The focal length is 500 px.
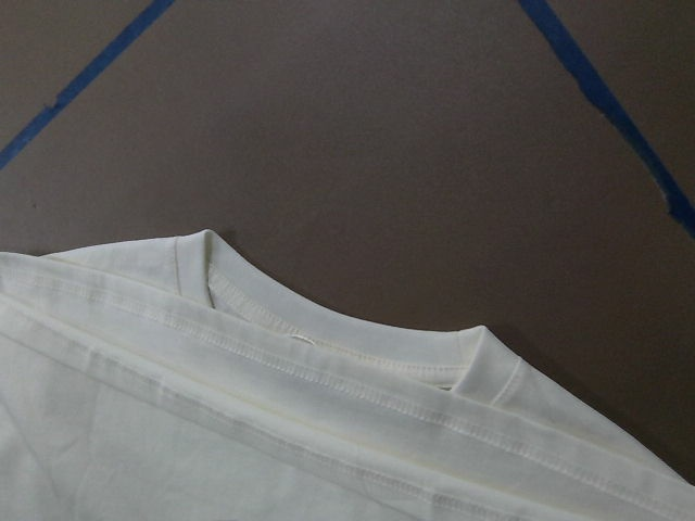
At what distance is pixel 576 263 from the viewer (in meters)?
0.240

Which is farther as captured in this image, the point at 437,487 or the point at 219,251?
the point at 219,251

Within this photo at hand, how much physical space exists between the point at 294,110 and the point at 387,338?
13.5cm

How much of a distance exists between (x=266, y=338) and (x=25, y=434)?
188 mm

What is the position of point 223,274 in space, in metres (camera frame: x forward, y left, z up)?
(0.291, 0.073, -0.009)

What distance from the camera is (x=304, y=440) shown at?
27.3 cm

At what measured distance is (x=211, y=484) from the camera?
290 mm

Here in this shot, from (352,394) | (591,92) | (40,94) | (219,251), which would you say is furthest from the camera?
(40,94)

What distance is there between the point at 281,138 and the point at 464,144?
0.100m

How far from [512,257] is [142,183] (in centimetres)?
21.9

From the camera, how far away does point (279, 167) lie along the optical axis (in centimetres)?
28.2

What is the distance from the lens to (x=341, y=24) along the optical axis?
0.881ft

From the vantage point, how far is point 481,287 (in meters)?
0.253

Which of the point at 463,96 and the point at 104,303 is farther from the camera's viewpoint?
the point at 104,303

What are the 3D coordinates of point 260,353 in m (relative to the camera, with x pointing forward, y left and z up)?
(0.280, 0.050, -0.053)

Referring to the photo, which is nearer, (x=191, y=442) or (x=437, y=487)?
(x=437, y=487)

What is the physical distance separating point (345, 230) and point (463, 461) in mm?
133

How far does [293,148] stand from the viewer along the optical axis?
0.916 ft

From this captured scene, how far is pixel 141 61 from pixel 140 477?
0.825 ft

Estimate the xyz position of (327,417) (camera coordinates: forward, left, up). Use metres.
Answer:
(0.271, 0.012, -0.086)

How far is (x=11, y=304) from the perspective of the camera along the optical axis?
330 millimetres

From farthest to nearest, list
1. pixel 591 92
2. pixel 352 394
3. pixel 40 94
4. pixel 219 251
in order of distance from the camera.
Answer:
1. pixel 40 94
2. pixel 219 251
3. pixel 352 394
4. pixel 591 92

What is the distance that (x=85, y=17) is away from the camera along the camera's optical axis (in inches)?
12.33
